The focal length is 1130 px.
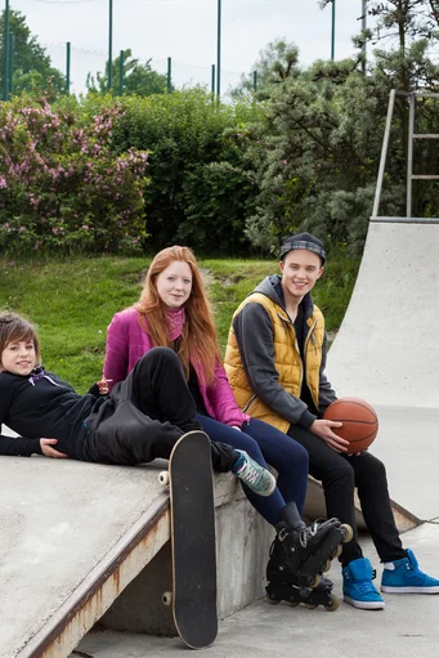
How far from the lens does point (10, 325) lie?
5102 mm

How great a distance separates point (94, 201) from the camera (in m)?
18.1

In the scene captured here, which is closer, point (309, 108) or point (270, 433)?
point (270, 433)

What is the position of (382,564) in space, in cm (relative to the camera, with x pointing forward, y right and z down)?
(529, 77, 110)

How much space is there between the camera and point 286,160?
15863 millimetres

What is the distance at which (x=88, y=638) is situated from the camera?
445cm

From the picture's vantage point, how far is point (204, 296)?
527cm

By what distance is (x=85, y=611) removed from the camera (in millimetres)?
3764

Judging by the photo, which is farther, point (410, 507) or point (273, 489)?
point (410, 507)

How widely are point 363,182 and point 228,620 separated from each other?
38.2 feet

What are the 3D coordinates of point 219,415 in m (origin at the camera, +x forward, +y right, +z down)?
(5.07, 0.00, 0.39)

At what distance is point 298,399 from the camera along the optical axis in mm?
5315

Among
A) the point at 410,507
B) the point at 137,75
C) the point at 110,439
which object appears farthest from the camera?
the point at 137,75

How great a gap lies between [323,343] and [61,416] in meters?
1.47

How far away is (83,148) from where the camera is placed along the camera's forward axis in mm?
18201

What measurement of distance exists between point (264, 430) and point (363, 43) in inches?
453

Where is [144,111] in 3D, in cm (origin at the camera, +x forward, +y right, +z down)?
(2144, -142, -413)

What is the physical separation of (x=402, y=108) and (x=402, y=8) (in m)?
1.34

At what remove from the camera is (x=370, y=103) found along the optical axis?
15.2m

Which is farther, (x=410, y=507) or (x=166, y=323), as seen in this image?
(x=410, y=507)

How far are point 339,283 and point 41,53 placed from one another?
3799cm

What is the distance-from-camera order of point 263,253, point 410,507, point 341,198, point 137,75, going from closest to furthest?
point 410,507 → point 341,198 → point 263,253 → point 137,75

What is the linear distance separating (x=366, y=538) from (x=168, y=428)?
2046 mm
